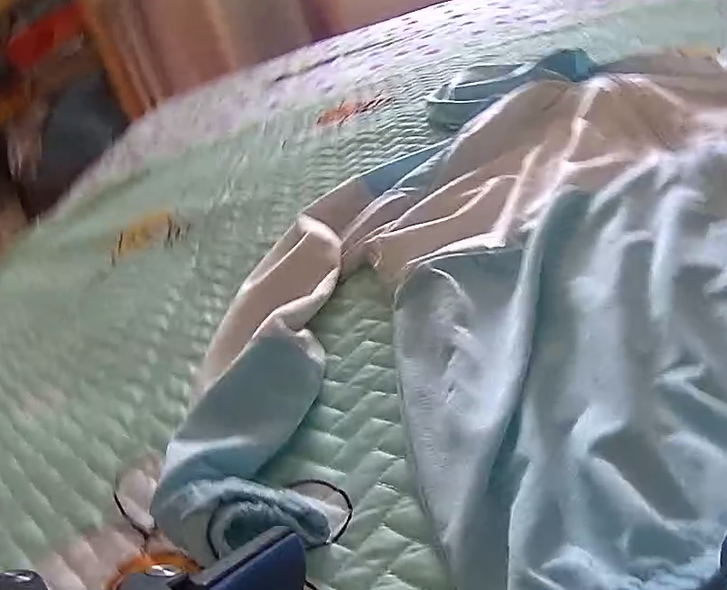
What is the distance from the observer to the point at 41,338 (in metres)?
0.558

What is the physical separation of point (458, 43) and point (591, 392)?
89.1 centimetres

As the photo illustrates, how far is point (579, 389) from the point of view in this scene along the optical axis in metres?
0.245

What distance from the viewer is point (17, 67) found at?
1.988 meters

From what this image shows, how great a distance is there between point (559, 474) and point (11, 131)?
237.2 centimetres

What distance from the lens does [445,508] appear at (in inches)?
8.58

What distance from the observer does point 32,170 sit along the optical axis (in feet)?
6.959

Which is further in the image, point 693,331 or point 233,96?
point 233,96

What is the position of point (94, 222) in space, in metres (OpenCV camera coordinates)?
(-0.344, -0.097, 0.805)

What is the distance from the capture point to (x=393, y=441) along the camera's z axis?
27.0 centimetres

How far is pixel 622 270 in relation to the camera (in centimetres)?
29.1

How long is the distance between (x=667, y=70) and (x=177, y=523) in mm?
519

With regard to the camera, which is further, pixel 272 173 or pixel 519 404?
pixel 272 173

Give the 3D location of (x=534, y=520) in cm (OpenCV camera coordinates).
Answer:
(5.2, 7.1, 19.8)

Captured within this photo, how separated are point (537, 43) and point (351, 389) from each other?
693mm

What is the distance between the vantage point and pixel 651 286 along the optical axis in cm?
27.3

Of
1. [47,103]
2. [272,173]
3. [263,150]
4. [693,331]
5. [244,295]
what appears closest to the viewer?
[693,331]

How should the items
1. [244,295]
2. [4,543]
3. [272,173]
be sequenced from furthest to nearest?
[272,173] → [244,295] → [4,543]

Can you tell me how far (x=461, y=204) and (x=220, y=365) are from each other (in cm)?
18.3

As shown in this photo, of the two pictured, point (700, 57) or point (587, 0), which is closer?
point (700, 57)

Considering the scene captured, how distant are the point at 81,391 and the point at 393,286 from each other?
0.778 feet

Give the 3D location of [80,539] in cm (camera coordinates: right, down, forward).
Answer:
(-14.4, 11.2, 29.6)

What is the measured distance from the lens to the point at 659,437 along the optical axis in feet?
0.685
